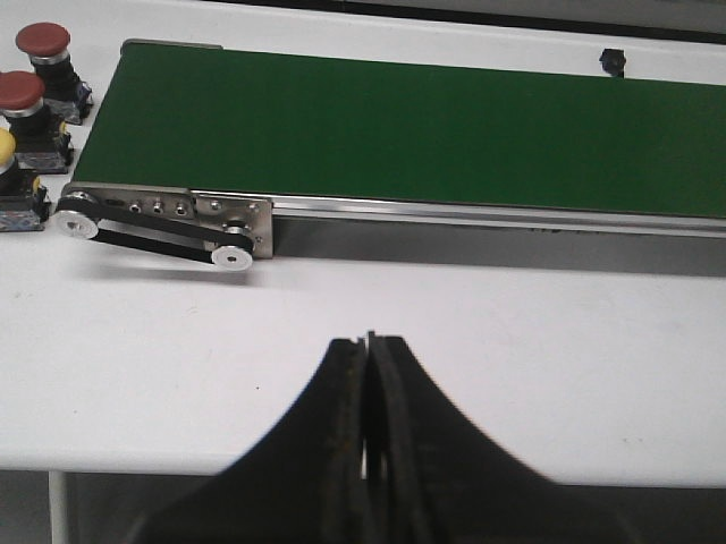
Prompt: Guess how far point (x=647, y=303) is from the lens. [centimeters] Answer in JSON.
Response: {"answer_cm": 42.6}

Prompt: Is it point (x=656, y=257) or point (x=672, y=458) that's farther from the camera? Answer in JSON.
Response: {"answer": "point (x=656, y=257)"}

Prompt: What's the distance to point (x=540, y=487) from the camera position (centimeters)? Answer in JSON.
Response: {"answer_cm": 6.5}

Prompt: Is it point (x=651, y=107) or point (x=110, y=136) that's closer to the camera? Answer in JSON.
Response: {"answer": "point (x=110, y=136)"}

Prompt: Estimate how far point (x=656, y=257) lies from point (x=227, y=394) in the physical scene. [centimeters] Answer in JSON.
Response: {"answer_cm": 34.8}

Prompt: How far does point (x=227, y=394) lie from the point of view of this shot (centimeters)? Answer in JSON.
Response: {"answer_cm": 35.5}

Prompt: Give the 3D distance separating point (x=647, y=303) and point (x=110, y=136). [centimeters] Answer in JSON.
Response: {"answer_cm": 40.8}

